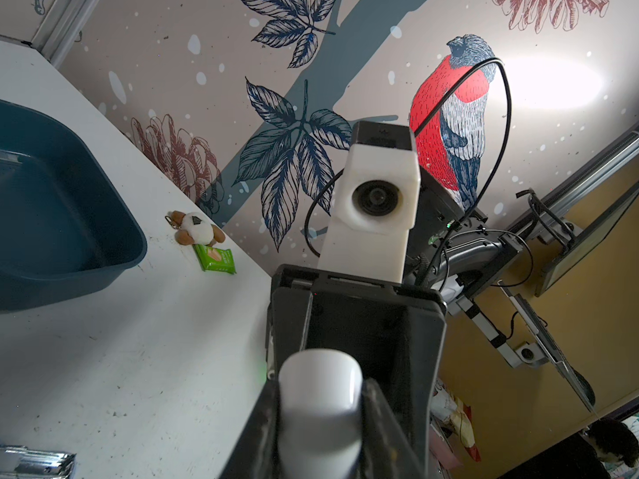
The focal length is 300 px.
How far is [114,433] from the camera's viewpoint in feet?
0.952

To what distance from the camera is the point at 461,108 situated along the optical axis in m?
0.618

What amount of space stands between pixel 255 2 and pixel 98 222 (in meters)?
0.482

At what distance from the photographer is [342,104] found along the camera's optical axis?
2.034 feet

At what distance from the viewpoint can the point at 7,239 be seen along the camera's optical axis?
318 millimetres

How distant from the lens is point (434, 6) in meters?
0.549

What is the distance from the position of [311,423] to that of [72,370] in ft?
1.089

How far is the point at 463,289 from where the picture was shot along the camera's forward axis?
46.4 cm

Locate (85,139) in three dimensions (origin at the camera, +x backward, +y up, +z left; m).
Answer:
(-0.517, 0.166, 0.415)

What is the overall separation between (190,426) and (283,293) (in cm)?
29.3

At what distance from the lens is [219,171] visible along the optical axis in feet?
2.277

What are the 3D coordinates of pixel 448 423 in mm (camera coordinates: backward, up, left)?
(-808, -450, -340)

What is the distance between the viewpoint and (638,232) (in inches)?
30.61

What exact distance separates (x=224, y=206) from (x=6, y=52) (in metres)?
0.447

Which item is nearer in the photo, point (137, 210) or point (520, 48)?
point (137, 210)

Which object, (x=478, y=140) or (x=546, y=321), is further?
(x=546, y=321)

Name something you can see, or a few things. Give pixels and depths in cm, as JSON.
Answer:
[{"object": "dark blue tray", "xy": [90, 240], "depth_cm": 39.3}]
